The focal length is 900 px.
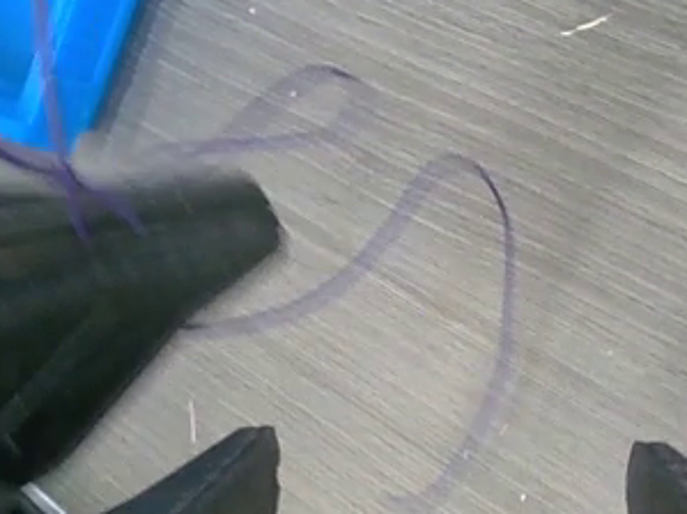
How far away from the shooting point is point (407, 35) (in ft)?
1.485

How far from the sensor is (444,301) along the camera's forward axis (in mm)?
428

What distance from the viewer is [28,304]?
0.168 meters

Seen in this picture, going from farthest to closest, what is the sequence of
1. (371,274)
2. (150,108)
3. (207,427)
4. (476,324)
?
(150,108) → (207,427) → (371,274) → (476,324)

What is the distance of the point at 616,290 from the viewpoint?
38.2 cm

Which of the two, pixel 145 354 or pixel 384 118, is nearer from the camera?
pixel 145 354

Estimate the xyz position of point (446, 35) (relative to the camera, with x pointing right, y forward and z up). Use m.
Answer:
(0.050, 0.440, 0.105)

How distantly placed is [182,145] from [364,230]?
0.432 feet

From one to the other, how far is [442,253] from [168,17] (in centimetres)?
22.4

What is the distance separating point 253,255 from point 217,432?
323 mm

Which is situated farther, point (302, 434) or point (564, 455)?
point (302, 434)

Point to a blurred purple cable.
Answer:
(508, 267)

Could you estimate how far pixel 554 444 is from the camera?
39.1 cm

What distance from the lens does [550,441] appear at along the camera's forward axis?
0.392 m

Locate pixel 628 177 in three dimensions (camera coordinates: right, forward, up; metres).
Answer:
(0.124, 0.384, 0.035)

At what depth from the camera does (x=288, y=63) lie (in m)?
0.492

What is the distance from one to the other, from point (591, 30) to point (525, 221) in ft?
0.292

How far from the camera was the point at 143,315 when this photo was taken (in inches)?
7.32
